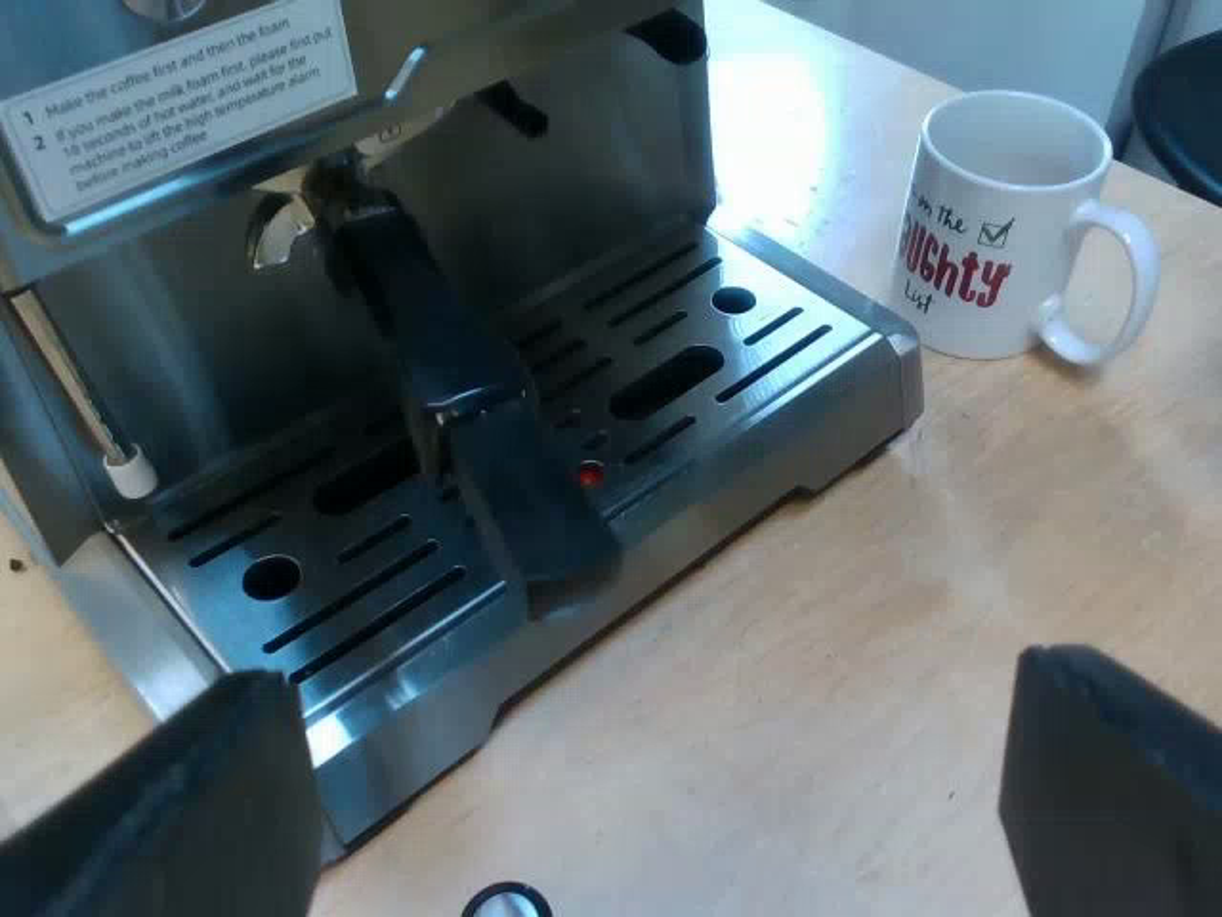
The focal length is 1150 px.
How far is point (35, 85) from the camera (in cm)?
20.2
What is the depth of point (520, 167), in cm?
44.3
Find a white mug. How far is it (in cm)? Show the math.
Position in the image: (1007, 224)
Opposite edges: (1020, 351), (1037, 94)
Size in the image = sqrt((1037 - 1020)^2 + (351 - 94)^2) = 258 px
Physical size ≈ 11.6 cm
Distance from the camera = focal length * physical size / size in the image = 1150 * 11.6 / 258 = 51.7 cm
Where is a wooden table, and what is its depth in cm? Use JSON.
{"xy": [917, 631], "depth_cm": 44.3}
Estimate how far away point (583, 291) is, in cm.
49.1
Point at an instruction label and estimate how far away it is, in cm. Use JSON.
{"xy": [182, 96], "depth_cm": 22.2}
